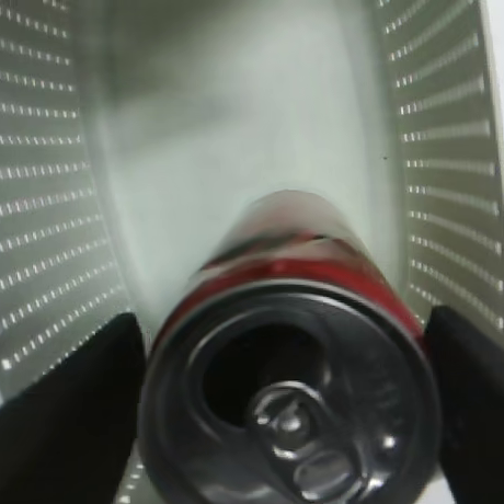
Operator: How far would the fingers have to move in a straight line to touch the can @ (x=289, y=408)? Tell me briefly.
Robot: 1.1 inches away.
